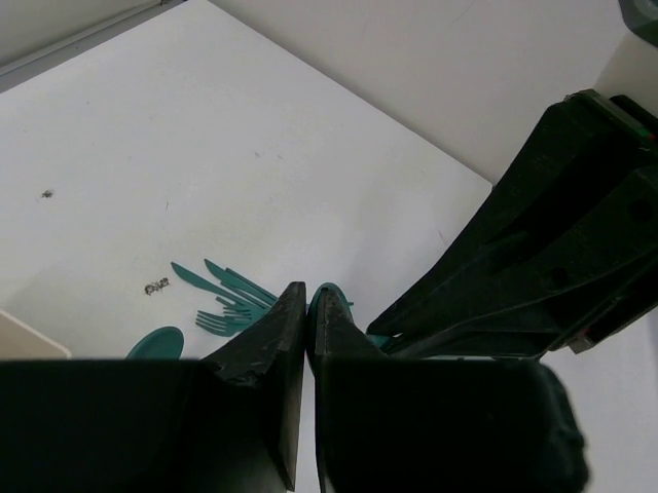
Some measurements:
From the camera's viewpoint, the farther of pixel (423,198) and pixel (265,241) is pixel (423,198).
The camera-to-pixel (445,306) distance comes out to 16.4 cm.
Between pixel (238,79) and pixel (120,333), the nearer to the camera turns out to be pixel (120,333).
